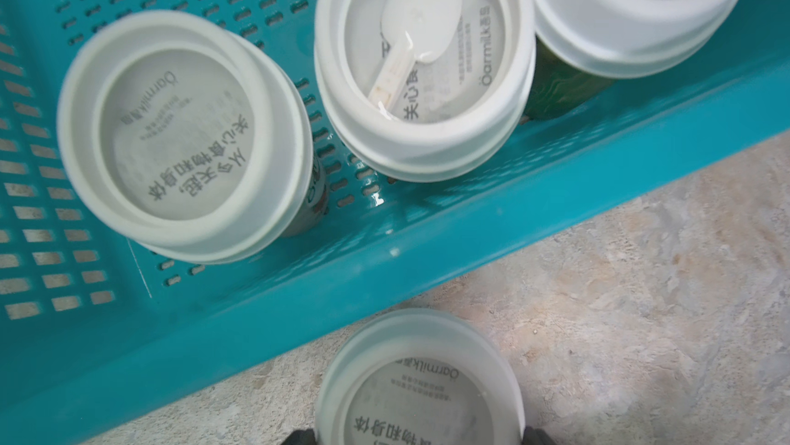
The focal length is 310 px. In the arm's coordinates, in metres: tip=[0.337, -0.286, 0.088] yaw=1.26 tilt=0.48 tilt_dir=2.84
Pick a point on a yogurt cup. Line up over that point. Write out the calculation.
Yogurt cup: pixel (183, 125)
Going straight down, the gripper lands at: (421, 436)
Error right in the image: about -0.071 m
Error up in the image: about 0.089 m
Image right, in the arm's axes = (cos(yaw), sin(yaw)) = (cos(1.26), sin(1.26)) = (0.306, 0.952)
Image up, in the arm's axes = (-sin(yaw), cos(yaw)) = (-0.952, 0.306)
Move = error right * image right + error up * image up = -0.071 * (0.306, 0.952) + 0.089 * (-0.952, 0.306) = (-0.106, -0.040) m
Goal = tip + move = (0.337, -0.286) + (-0.106, -0.040) = (0.231, -0.326) m
Length of the move = sqrt((-0.106)^2 + (-0.040)^2) = 0.113 m
Lined up to begin with (within 0.02 m)? 0.113 >= 0.02, so no
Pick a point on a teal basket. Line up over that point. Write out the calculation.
Teal basket: pixel (162, 309)
Going straight down, the gripper lands at: (421, 436)
Error right in the image: about -0.141 m
Error up in the image: about 0.028 m
Image right, in the arm's axes = (cos(yaw), sin(yaw)) = (cos(1.26), sin(1.26)) = (0.306, 0.952)
Image up, in the arm's axes = (-sin(yaw), cos(yaw)) = (-0.952, 0.306)
Move = error right * image right + error up * image up = -0.141 * (0.306, 0.952) + 0.028 * (-0.952, 0.306) = (-0.070, -0.126) m
Goal = tip + move = (0.337, -0.286) + (-0.070, -0.126) = (0.267, -0.412) m
Length of the move = sqrt((-0.070)^2 + (-0.126)^2) = 0.144 m
Lined up to begin with (within 0.02 m)? 0.144 >= 0.02, so no
